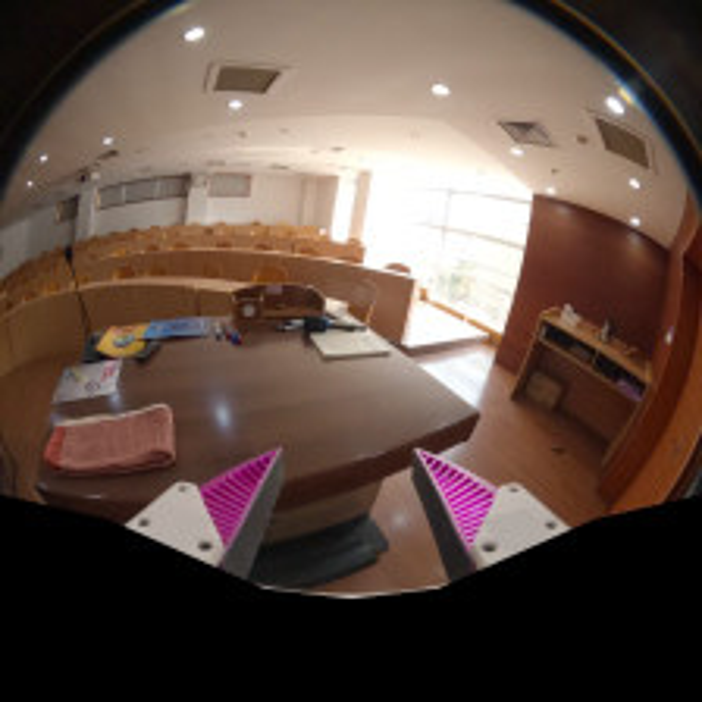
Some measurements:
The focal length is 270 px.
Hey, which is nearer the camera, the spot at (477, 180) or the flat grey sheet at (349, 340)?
The flat grey sheet at (349, 340) is nearer the lens.
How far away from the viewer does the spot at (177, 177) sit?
The spot at (177, 177) sits about 16.4 feet away.
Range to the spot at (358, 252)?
The depth is 14.5 feet.
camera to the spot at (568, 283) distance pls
The spot at (568, 283) sits about 8.5 feet away.
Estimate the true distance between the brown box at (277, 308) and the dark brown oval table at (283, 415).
Around 2.2 feet.
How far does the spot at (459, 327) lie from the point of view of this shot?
Depth: 14.6 feet.
